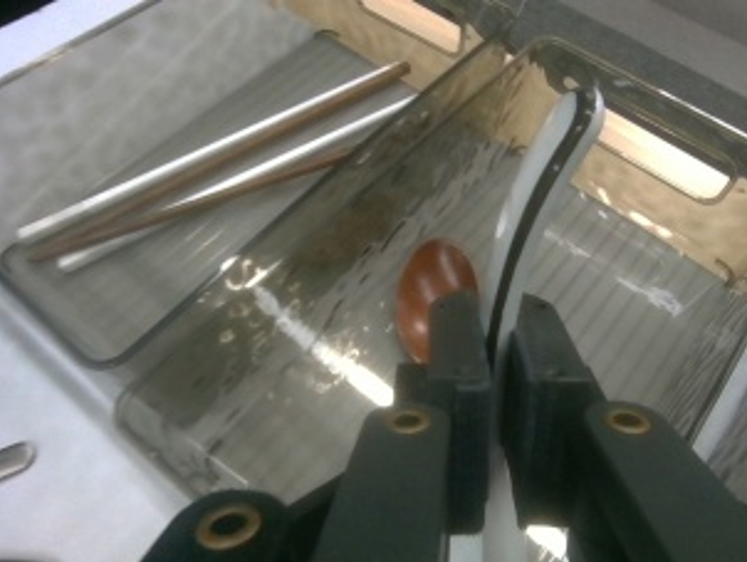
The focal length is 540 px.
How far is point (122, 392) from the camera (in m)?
0.174
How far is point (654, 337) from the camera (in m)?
0.279
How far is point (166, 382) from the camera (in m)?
0.193
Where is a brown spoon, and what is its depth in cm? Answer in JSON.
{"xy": [439, 276], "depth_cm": 26.5}
